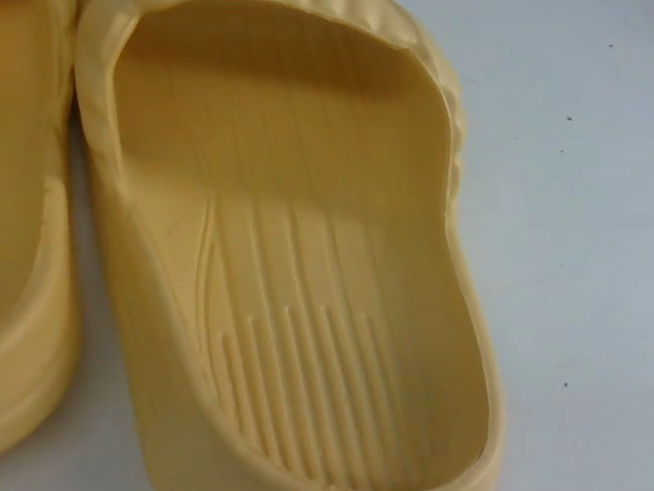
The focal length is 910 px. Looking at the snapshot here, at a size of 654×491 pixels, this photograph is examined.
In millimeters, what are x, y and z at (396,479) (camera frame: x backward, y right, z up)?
(-198, 15, -50)

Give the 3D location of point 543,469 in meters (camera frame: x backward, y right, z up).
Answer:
(-0.223, 0.053, -0.055)

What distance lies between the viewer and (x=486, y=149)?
11.80 inches

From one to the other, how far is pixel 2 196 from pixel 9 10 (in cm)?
6.3

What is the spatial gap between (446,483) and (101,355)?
0.287 ft

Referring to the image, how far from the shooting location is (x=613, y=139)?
12.43 inches

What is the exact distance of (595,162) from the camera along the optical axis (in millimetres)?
306

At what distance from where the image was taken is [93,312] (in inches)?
9.08

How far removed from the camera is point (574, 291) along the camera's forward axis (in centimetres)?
26.4

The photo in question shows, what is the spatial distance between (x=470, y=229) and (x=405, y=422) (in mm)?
83

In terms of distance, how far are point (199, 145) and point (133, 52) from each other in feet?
0.120

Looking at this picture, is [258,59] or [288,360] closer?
[288,360]

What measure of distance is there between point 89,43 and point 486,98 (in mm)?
149

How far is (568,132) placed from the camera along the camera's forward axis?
0.313 meters

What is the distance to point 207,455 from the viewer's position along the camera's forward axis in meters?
0.179

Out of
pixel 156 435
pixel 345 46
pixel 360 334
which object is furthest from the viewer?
pixel 345 46

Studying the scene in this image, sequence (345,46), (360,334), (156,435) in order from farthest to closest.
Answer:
(345,46), (360,334), (156,435)

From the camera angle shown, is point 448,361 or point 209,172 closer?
point 448,361

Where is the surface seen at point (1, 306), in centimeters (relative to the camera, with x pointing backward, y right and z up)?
(-20.4, -6.9, -1.3)

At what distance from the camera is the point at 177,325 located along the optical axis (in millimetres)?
196

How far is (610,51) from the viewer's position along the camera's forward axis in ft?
1.160

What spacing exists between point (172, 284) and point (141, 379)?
0.070ft
